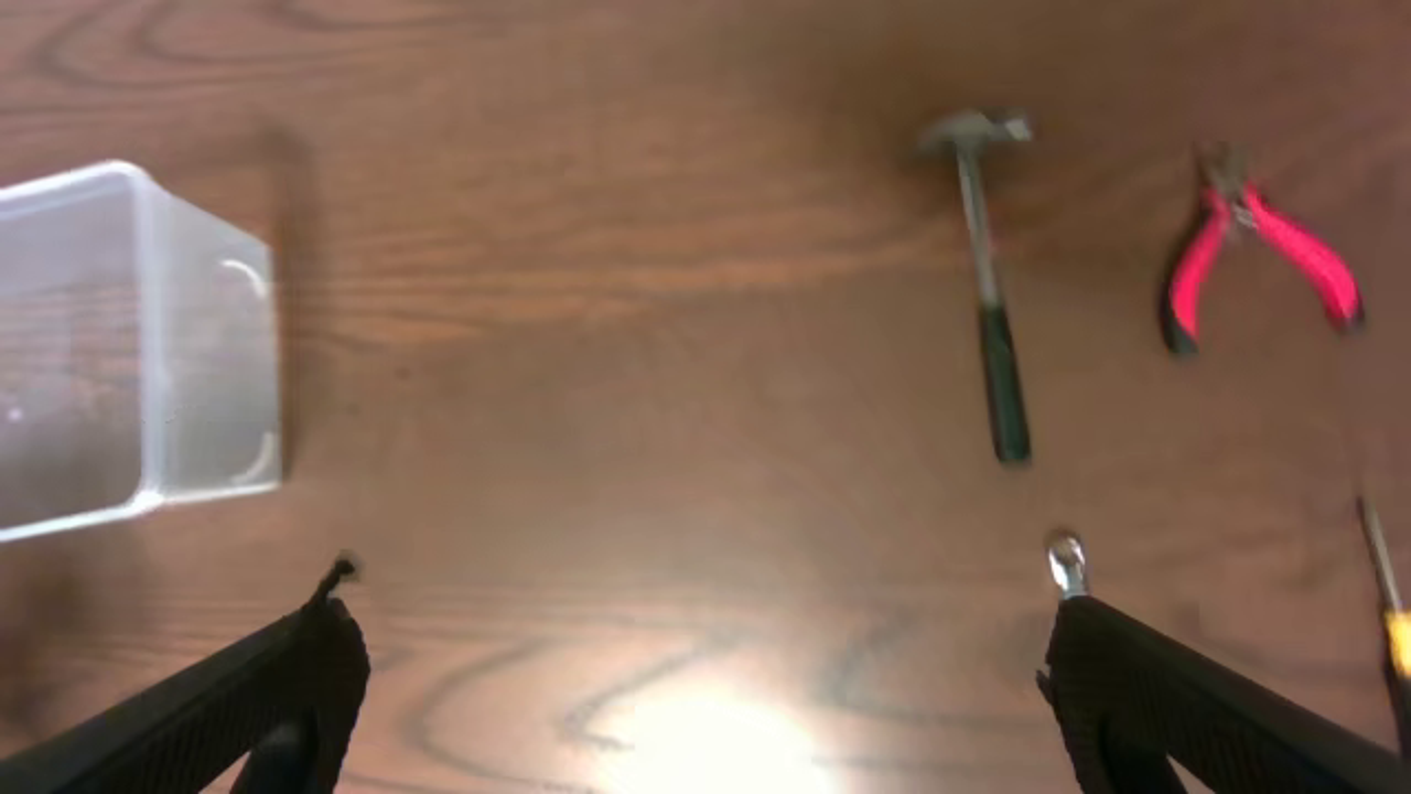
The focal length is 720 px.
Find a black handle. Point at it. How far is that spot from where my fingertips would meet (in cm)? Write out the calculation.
Where the fingertips would meet: at (697, 656), depth ≈ 9.5 cm
Black handle: at (1002, 365), depth ≈ 35.8 cm
Forward = object depth - fingertip depth = 35.8 - 9.5 = 26.3 cm
Right of the fingertips ≈ 15.2 cm
Down from the fingertips ≈ -4.9 cm
Distance = sqrt(forward^2 + right^2 + down^2) = sqrt(26.3^2 + 15.2^2 + (-4.9)^2) = 30.8 cm
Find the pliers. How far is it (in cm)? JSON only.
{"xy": [1237, 210], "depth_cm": 34.7}
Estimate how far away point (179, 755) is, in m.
0.063
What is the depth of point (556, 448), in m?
0.407
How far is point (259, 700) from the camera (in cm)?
7.3
